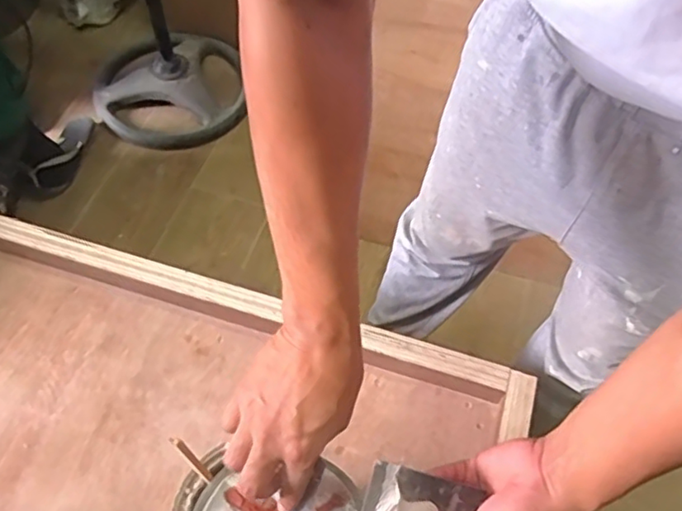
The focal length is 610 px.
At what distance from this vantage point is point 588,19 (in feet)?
1.08

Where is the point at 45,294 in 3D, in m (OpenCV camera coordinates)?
(-0.425, 0.058, 0.873)

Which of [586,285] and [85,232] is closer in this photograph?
[586,285]

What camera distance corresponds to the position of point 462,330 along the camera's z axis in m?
1.26

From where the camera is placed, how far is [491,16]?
591mm

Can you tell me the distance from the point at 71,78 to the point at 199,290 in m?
1.07

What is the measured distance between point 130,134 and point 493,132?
1.10 metres

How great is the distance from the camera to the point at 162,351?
2.711 feet

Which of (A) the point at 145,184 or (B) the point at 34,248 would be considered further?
(A) the point at 145,184

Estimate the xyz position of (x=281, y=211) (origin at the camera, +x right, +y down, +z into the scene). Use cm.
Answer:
(-4.2, -2.9, 43.1)

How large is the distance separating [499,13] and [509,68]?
0.161 feet

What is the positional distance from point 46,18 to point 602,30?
5.899 feet

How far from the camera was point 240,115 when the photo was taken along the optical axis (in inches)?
59.84

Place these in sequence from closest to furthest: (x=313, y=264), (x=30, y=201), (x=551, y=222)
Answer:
(x=313, y=264)
(x=551, y=222)
(x=30, y=201)

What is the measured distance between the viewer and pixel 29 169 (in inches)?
53.65

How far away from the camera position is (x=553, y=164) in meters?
0.60

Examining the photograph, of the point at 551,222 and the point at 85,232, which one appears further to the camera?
the point at 85,232

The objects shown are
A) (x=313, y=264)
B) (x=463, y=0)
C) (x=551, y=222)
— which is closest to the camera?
(x=313, y=264)

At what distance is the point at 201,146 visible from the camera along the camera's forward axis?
1.51 m

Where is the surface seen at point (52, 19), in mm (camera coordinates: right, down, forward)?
(-803, -649, 1745)

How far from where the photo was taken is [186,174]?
1.47 meters

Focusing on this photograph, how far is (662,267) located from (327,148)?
367 millimetres

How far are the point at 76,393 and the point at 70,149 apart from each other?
2.733 feet
